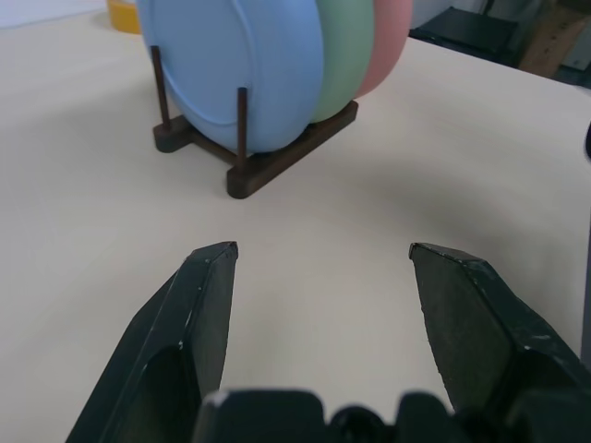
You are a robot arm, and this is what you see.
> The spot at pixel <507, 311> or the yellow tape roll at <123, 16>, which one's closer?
The spot at pixel <507, 311>.
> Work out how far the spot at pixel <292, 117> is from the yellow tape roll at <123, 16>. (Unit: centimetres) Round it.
Approx. 44 cm.
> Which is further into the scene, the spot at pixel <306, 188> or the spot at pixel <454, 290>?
The spot at pixel <306, 188>.
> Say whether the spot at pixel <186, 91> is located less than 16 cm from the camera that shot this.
Nope.
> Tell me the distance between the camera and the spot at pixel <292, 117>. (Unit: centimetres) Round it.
Approx. 27 cm.
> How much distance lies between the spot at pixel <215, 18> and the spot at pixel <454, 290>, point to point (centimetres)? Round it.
Approx. 25 cm.
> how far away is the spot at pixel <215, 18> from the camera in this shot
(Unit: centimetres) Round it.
Approx. 25 cm.
